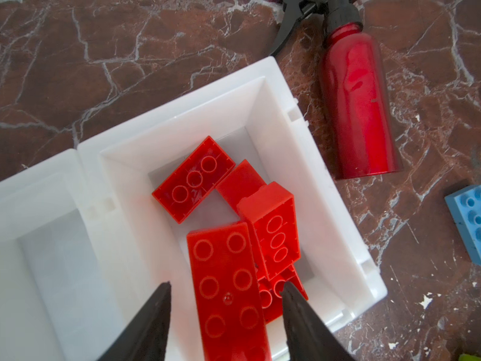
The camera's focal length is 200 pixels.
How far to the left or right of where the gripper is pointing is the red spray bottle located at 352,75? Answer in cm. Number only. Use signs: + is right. 10.1
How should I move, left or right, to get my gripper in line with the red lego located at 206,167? left
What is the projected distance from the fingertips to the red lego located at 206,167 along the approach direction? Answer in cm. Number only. 9.2
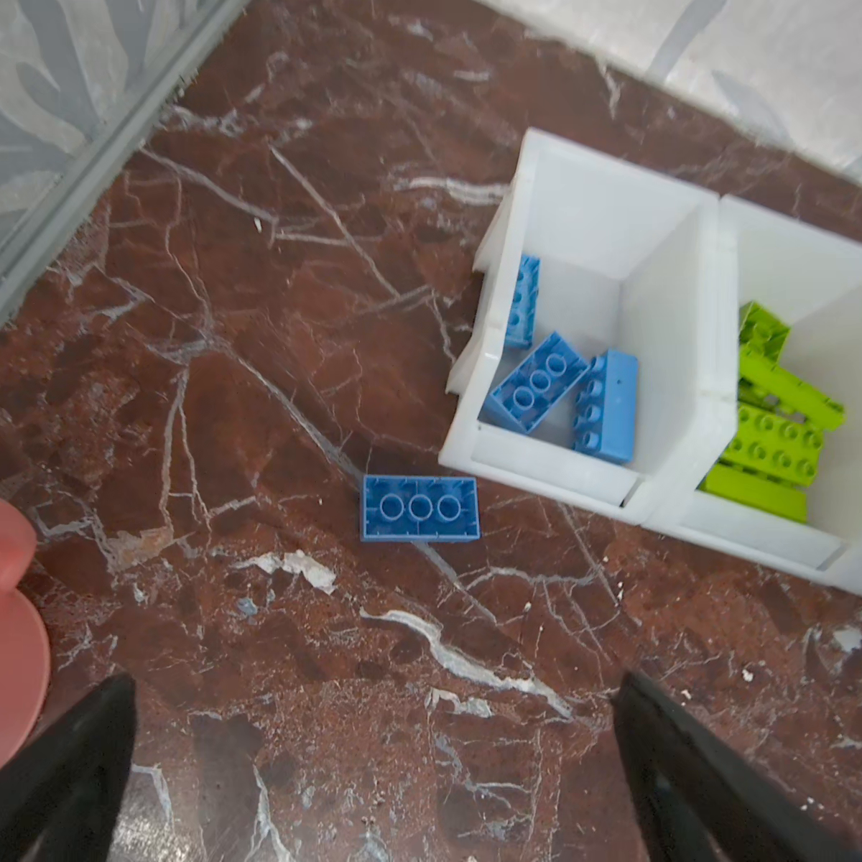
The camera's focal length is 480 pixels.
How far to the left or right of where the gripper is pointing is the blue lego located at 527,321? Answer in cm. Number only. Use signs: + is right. 10.5
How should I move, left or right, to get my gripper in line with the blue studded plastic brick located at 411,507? right
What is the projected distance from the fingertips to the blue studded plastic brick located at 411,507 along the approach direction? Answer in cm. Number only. 16.3
